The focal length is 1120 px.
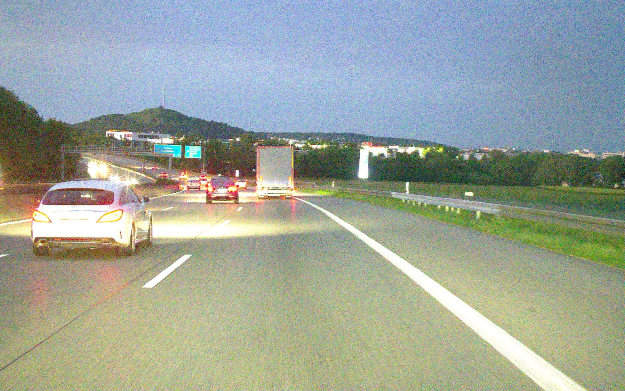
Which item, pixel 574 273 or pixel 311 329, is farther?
pixel 574 273

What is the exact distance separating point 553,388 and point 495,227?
76.5 ft

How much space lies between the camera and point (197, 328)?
11.2 m

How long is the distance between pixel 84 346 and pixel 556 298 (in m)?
6.60

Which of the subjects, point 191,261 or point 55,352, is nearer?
point 55,352

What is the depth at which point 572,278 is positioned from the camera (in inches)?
665

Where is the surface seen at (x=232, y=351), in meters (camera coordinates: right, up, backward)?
(-0.68, -1.38, -9.70)

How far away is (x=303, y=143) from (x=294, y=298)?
210 feet

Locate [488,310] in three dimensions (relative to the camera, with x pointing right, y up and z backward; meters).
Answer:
(2.05, -1.36, -12.83)

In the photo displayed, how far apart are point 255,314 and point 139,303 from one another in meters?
1.68

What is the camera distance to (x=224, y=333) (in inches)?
425

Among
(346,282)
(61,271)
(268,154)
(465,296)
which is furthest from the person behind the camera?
(268,154)

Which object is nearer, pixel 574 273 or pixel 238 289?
pixel 238 289

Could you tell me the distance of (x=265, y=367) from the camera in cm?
902

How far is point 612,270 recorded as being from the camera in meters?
18.4

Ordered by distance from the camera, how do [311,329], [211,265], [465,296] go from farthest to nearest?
[211,265], [465,296], [311,329]

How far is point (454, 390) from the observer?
804 cm

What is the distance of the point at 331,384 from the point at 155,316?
4.27m

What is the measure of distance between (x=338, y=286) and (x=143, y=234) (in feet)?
22.5

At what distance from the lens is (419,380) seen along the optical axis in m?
8.37

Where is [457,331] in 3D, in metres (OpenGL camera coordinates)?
(1.45, -1.37, -10.99)

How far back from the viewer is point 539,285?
15.8 metres

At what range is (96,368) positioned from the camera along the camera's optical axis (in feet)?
28.7
